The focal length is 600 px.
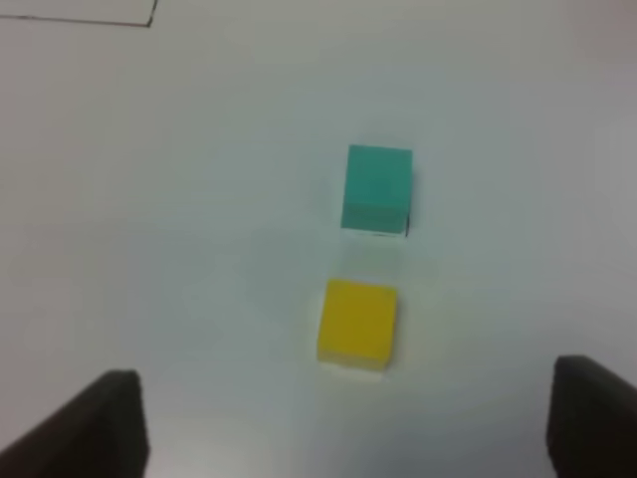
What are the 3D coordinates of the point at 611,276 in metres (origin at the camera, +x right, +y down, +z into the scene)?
(0.186, 0.023, 0.392)

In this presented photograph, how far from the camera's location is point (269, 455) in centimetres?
34.4

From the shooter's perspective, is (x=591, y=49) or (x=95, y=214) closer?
(x=95, y=214)

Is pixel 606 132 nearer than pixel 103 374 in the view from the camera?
No

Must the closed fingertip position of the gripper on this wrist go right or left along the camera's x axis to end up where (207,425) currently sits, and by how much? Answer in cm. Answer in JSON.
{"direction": "left", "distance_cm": 6.7}

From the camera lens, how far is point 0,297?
1.225ft

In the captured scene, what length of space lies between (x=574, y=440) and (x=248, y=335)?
27.7 cm

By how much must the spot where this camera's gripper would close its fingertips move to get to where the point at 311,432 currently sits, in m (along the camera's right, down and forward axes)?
(-0.008, 0.081, 0.230)

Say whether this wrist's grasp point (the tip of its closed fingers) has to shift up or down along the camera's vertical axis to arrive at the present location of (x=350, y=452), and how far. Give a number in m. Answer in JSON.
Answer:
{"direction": "down", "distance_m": 0.091}

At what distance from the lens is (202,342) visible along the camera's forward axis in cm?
36.7

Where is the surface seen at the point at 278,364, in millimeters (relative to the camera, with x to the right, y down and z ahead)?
(-25, 75, 364)

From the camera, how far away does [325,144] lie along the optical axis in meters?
0.422

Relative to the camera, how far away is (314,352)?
36.7 cm

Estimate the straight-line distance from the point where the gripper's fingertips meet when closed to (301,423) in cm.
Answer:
24.4

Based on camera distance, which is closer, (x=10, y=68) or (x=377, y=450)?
(x=377, y=450)

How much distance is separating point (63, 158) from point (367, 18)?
0.244 m

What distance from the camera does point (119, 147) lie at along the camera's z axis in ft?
1.364

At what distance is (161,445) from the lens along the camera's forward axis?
344mm

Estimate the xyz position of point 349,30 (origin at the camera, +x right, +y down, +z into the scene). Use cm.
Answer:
(2.2, -15.8, 46.0)

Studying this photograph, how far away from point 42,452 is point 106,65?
0.404 meters

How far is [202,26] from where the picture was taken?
0.458 meters

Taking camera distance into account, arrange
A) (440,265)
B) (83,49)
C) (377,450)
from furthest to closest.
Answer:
1. (83,49)
2. (440,265)
3. (377,450)

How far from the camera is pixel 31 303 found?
37.3 cm

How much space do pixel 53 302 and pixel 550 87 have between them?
0.370 meters

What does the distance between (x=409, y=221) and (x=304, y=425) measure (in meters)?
0.147

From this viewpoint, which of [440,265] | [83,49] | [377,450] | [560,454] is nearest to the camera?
[560,454]

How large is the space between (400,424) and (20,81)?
349 millimetres
